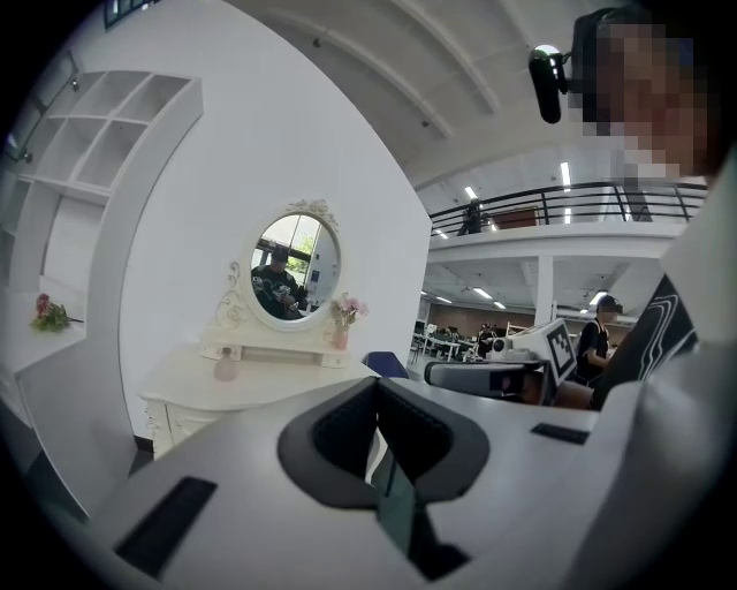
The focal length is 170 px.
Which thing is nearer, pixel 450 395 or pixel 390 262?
pixel 450 395

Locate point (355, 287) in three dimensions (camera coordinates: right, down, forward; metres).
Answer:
(-0.094, -0.043, 1.045)

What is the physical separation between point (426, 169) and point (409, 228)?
3.727 metres

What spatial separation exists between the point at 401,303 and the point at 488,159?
395.8 centimetres

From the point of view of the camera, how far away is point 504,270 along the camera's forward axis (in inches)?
122.66

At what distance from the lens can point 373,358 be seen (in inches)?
45.25

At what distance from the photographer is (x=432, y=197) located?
497.2 centimetres

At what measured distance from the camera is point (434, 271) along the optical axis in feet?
13.800

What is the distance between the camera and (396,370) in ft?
3.930

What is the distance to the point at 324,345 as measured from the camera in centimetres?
93.6

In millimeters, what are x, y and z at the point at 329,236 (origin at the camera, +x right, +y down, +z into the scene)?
(-233, -331, 950)

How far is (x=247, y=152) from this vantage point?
609 millimetres

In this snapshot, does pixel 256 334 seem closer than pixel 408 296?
Yes

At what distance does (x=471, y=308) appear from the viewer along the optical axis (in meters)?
5.847

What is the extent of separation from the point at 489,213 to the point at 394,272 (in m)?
3.128

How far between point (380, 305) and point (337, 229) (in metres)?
0.570

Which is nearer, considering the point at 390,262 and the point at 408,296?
the point at 390,262
